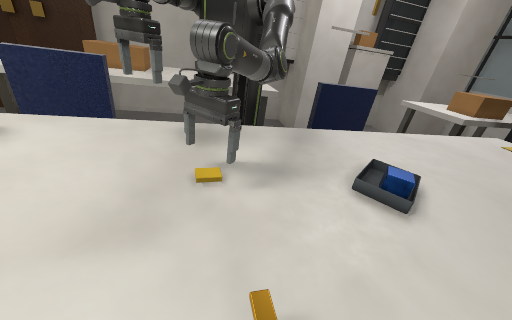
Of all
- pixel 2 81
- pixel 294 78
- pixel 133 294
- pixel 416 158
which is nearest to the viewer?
pixel 133 294

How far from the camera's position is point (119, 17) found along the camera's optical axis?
1.611 ft

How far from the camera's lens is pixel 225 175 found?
1.765 feet

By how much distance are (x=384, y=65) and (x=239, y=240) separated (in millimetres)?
3812

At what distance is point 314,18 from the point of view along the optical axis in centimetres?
258.6

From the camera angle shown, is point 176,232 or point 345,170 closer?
point 176,232

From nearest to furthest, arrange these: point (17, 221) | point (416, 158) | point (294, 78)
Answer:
1. point (17, 221)
2. point (416, 158)
3. point (294, 78)

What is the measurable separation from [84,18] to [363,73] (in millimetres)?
3600

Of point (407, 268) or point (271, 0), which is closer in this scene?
point (407, 268)

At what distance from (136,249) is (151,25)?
45.9 centimetres

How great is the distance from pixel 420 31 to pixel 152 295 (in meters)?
4.501

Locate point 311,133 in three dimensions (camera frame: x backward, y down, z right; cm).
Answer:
(-91.5, -11.2, 23.4)

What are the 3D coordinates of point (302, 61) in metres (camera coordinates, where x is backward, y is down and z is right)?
(-2.871, -1.304, 0.615)

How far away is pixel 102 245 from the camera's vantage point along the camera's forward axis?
32.4 cm

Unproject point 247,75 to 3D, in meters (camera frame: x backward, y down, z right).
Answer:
(-0.510, -0.198, -0.020)

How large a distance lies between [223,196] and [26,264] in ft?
0.981

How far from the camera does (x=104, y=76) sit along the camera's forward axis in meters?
1.186

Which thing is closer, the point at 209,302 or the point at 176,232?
the point at 209,302

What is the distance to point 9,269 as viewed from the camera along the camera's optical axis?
27.6 cm

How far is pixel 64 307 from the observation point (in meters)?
0.248

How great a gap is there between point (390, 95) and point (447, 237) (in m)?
4.058

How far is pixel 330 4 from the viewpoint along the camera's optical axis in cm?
246.1

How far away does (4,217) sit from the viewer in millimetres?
344
